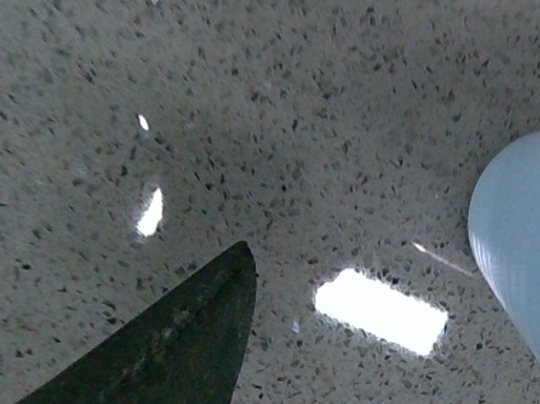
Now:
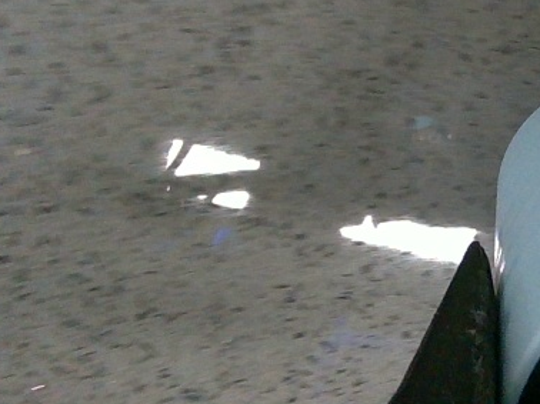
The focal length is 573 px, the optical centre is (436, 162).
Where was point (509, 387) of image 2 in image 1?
on the gripper
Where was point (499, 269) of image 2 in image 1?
on the gripper
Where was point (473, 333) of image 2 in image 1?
on the gripper
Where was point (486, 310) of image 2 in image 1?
on the gripper
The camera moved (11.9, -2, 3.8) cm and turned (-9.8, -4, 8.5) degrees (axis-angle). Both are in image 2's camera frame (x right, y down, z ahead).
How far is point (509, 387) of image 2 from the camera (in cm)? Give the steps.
In image 1: it moves with the camera, so can't triangulate
Estimated depth ≈ 6.9 cm
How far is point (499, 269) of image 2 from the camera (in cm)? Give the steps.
In image 1: it moves with the camera, so can't triangulate
Estimated depth ≈ 9.1 cm
